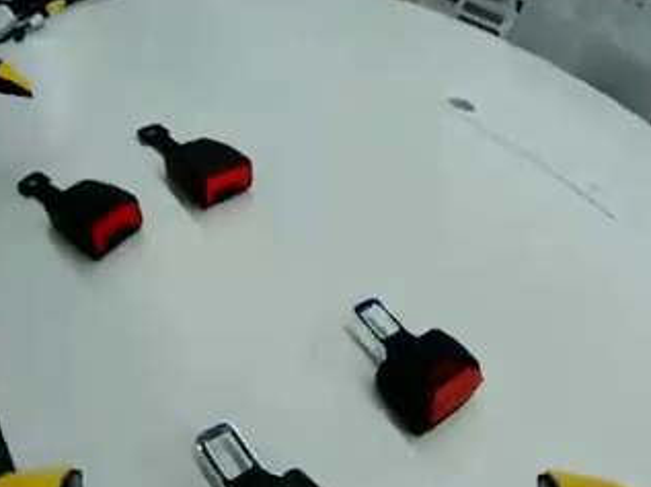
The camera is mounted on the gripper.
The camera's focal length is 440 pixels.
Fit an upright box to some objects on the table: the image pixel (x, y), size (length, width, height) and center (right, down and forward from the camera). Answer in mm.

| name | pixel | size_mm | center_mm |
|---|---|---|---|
| black red seat belt buckle | [426, 379] | [80, 46, 29] | [44, 67, 236] |

